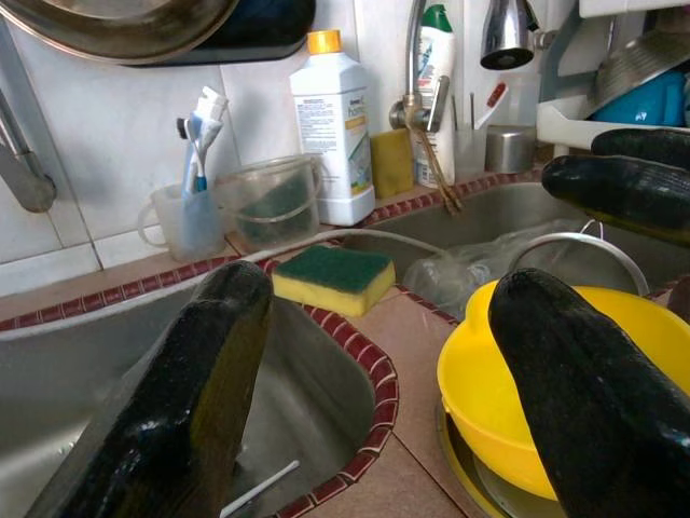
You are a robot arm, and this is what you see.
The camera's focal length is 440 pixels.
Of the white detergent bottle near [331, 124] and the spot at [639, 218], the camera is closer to the spot at [639, 218].
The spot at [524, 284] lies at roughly 4 inches from the camera.
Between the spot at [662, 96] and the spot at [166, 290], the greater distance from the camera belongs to the spot at [662, 96].
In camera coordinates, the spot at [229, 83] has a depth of 20 inches.
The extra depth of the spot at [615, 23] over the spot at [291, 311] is 10 inches.
